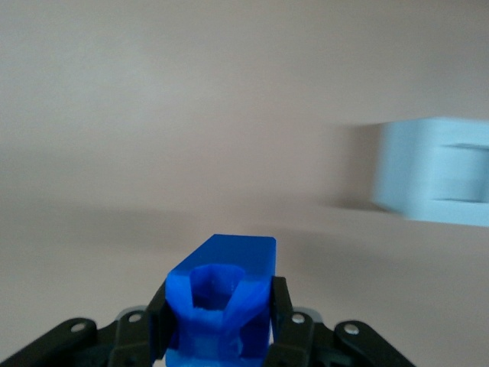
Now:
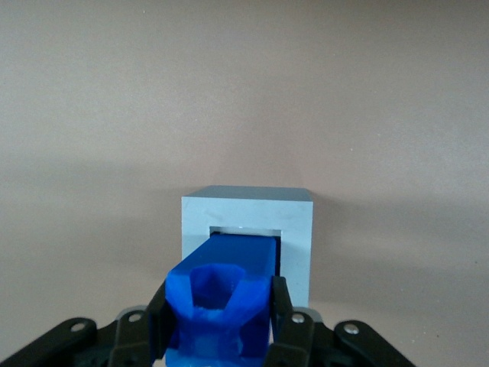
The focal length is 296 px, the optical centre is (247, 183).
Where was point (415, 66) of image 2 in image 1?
out of view
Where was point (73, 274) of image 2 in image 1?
[240, 202]
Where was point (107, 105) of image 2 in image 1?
[293, 45]
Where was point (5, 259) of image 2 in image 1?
[172, 187]
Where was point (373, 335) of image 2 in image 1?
on the gripper
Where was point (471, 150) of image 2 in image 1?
out of view
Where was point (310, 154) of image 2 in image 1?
[463, 101]
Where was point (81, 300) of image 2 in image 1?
[245, 226]
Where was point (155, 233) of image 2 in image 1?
[324, 164]
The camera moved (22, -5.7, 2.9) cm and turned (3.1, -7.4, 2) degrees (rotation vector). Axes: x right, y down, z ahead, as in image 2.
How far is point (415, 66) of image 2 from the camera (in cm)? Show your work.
In image 1: out of view, so can't triangulate
Depth by eye ≈ 25.0 cm
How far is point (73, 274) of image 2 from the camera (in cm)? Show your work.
In image 1: (240, 202)
Lens distortion: small
Corrected for the turn = (240, 202) rotated by (-3.1, 7.4, -2) degrees = (279, 218)
Parallax in x = 279 - 73 = 206 px
Pixels from centre = 279 - 247 = 32 px
Depth = (focal length · move right - pixels from centre · move ahead) / parallax = (296 · 22 - 32 · 2.9) / 206 = (6512 - 92.8) / 206 = 6419.2 / 206 = 31.2 cm
